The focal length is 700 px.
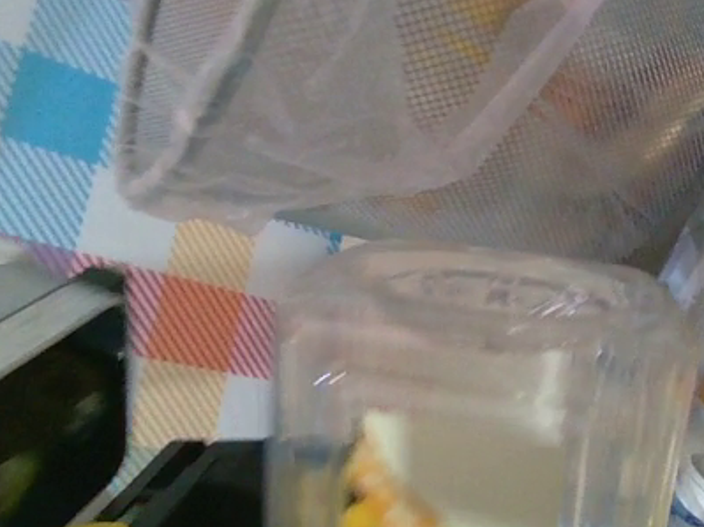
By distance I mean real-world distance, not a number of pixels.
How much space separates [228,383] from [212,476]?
0.598 meters

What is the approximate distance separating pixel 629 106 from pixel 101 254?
0.546 meters

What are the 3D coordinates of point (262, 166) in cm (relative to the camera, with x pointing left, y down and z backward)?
(3.1, -3.4, -25.0)

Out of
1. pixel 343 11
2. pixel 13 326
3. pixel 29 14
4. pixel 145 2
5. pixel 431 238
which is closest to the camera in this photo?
pixel 13 326

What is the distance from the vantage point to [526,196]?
0.306 metres

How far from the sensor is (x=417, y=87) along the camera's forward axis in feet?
0.777

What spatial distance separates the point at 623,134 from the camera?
29.9 cm

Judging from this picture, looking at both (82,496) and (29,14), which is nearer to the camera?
(82,496)

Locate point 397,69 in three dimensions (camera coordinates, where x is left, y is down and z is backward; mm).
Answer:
(-15, -64, -230)

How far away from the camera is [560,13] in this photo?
251 millimetres

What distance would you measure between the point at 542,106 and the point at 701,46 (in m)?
0.100

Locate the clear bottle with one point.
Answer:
(468, 452)

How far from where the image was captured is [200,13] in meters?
0.423

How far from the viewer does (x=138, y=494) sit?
0.163m

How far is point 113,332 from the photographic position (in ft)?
0.406

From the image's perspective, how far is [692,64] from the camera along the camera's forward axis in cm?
30.8

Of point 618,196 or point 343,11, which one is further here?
point 618,196

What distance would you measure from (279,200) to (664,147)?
0.179 meters
